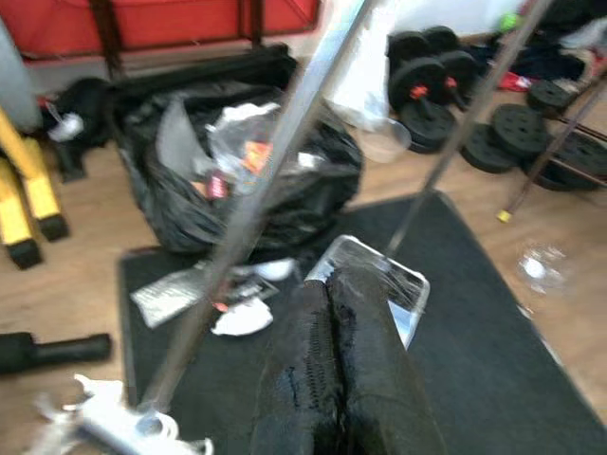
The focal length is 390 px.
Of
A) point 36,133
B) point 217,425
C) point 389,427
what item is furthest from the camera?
point 36,133

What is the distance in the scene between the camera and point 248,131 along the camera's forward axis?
858 mm

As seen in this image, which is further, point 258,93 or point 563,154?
point 563,154

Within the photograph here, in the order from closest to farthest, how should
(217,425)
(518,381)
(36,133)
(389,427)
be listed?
1. (389,427)
2. (217,425)
3. (518,381)
4. (36,133)

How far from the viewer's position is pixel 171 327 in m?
0.79

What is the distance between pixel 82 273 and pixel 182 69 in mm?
500

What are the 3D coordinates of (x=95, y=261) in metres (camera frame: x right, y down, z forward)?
(-0.482, 0.079, 0.859)

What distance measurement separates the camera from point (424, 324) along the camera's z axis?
86.3 centimetres

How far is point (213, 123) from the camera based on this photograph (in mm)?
845

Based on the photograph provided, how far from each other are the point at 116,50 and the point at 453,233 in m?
0.97

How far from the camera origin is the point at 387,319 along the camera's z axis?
3.05 inches

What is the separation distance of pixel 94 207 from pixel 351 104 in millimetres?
771

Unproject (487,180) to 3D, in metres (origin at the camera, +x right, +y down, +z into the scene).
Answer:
(0.551, -0.141, 1.169)

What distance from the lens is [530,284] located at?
0.97 metres

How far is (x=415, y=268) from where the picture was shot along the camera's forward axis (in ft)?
3.09

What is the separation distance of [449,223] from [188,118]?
71.5cm

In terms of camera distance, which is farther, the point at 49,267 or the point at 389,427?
the point at 49,267

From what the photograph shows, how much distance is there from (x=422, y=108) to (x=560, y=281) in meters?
0.63

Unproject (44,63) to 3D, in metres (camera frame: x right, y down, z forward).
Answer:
(-0.634, -0.393, 0.909)

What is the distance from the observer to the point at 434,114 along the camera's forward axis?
1.20 metres

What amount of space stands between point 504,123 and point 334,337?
1366 mm

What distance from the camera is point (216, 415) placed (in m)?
0.71

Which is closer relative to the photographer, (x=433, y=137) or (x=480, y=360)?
(x=480, y=360)
